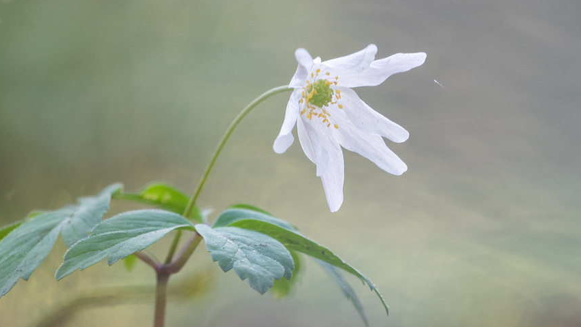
Operator: So how far away from us is the white anemone flower seen at 342,114 in this picture? I need it in centimeters. Use a full sentence.
Robot: In camera coordinates, the white anemone flower seen at 342,114 has a depth of 15.2 cm.
Operator: width of the white anemone flower seen at 342,114? I need it in centimeters. Use a full sentence.
Robot: The estimated width of the white anemone flower seen at 342,114 is 3.3 cm.
Operator: What is the distance between the flower stem seen at 164,278 and the white anemone flower seen at 342,114, measured point to point? I need it in centimeters. Use a full sentence.
Robot: The segment joining the flower stem seen at 164,278 and the white anemone flower seen at 342,114 has a length of 5.0 cm.
Operator: what depth is the flower stem seen at 164,278 at
I need it in centimeters. Use a full sentence.
Robot: Relative to the camera, the flower stem seen at 164,278 sits at a depth of 14.4 cm.
